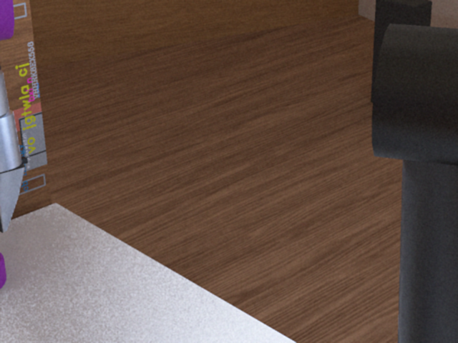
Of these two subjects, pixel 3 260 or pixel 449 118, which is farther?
pixel 3 260

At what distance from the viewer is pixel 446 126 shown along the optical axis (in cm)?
60.7

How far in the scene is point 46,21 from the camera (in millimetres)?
4138

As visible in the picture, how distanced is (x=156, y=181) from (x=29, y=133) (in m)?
1.66

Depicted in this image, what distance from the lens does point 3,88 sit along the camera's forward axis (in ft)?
2.92

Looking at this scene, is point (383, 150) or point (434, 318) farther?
point (434, 318)

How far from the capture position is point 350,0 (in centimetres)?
480.4

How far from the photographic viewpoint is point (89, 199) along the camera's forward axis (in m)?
3.03

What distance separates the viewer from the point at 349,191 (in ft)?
10.01

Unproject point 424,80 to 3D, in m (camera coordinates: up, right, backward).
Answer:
(0.058, 0.124, -0.607)

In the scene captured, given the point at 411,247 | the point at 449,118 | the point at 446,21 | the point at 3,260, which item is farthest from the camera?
the point at 446,21

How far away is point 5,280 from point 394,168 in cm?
209.0

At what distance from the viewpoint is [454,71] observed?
0.60m

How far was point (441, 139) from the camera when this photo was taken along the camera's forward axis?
2.016 ft

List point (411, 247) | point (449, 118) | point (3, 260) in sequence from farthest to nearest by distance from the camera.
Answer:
1. point (3, 260)
2. point (411, 247)
3. point (449, 118)

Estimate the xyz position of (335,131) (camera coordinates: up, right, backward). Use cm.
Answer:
(14.5, 39.1, -349.0)

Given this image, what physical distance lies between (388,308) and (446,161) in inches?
73.47

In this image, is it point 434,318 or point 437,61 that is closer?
point 437,61

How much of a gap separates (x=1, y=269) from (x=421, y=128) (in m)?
0.81

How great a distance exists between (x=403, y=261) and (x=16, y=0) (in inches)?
33.82

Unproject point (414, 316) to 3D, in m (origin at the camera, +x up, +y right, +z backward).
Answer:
(-0.114, 0.146, -0.748)

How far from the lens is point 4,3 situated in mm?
846

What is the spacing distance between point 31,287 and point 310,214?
170.7cm
